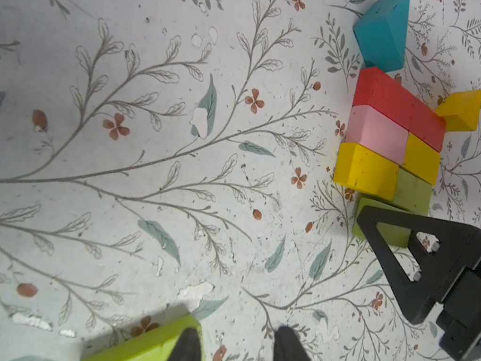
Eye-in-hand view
the teal triangle at x=382, y=29 alignment move from the tool axis = Right by 0.103 m and up by 0.065 m.
the yellow triangle at x=461, y=110 lateral offset from the jaws = Right by 0.207 m.
the teal triangle at x=382, y=29 camera depth = 0.233 m.
range to the yellow triangle at x=461, y=110 = 0.300 m.
